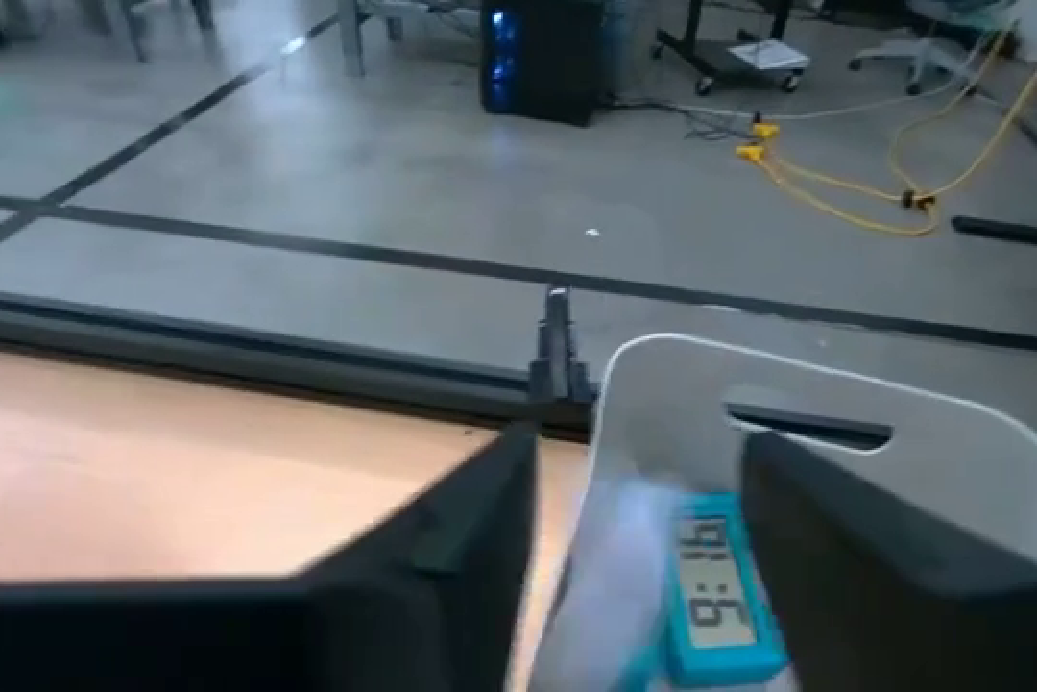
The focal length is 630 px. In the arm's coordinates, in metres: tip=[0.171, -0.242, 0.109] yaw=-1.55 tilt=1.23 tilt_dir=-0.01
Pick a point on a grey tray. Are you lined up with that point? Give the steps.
Grey tray: at (840, 393)
Where the gripper would land if lowered vertically: (594, 680)
Gap right in the picture ≈ 0.078 m
Gap up in the picture ≈ 0.074 m
Picture right, in the arm's axes = (cos(yaw), sin(yaw)) = (cos(-1.55), sin(-1.55)) = (0.021, -1.000)
Picture up, in the arm's axes = (-sin(yaw), cos(yaw)) = (1.000, 0.021)
Move = gap right · picture right + gap up · picture up = 0.078 · (0.021, -1.000) + 0.074 · (1.000, 0.021) = (0.076, -0.076) m
Target = tip + move = (0.171, -0.242) + (0.076, -0.076) = (0.247, -0.318) m
Distance to move = √(0.076² + (-0.076)²) = 0.107 m
Lined up (within 0.02 m)? 0.107 ≥ 0.02, so no
